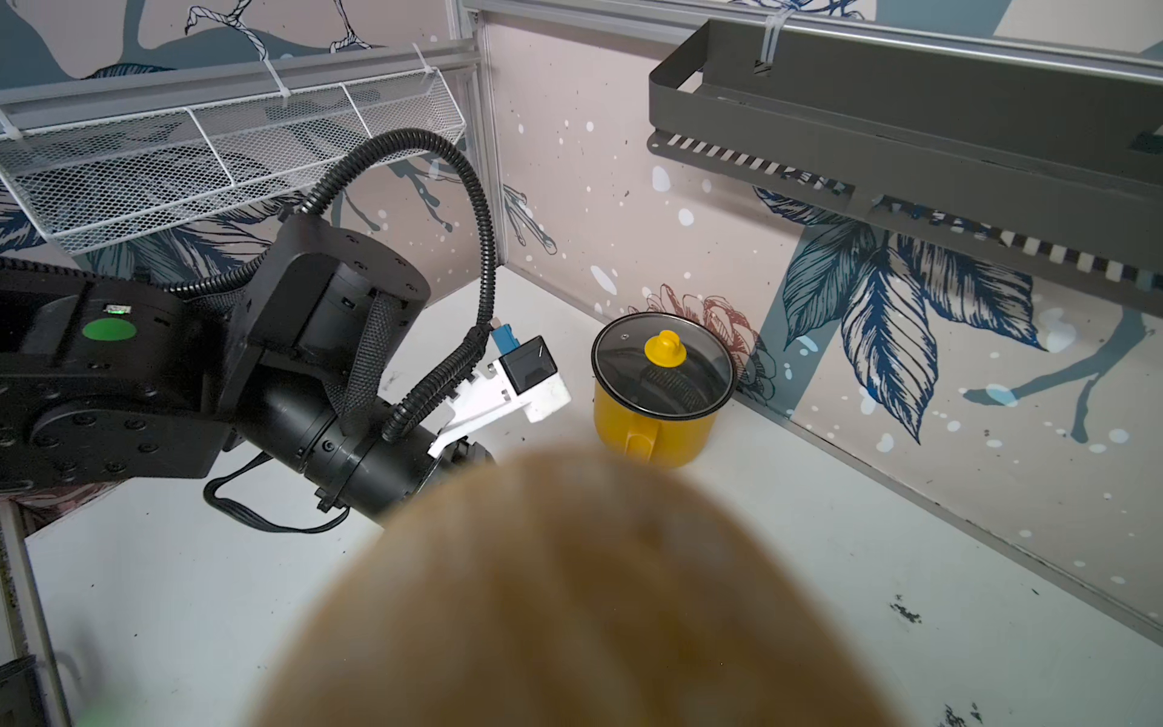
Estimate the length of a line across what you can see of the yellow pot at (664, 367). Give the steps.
Physical size ~ 14.8 cm
Opposite edges: (593, 370), (721, 406)
Size in pixels = sqrt((721 - 593)**2 + (406 - 370)**2) = 133 px
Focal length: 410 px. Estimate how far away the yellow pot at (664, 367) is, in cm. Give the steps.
Depth = focal length * physical size / size in pixels = 410 * 14.8 / 133 = 45.6 cm
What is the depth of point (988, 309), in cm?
42.0
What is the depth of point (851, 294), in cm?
49.7
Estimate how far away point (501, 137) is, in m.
0.733
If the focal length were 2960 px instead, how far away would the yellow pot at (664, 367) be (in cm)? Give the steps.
Depth = focal length * physical size / size in pixels = 2960 * 14.8 / 133 = 329.4 cm
